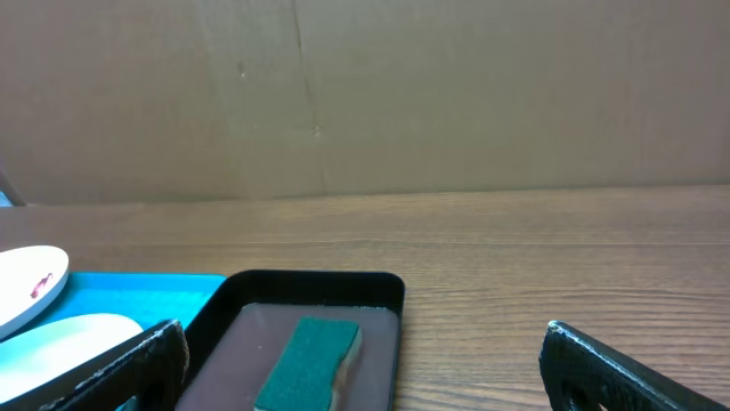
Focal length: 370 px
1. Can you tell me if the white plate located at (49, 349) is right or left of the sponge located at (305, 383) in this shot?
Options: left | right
left
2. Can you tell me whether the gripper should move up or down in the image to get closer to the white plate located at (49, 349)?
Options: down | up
down
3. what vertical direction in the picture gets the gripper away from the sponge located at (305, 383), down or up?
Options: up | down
up
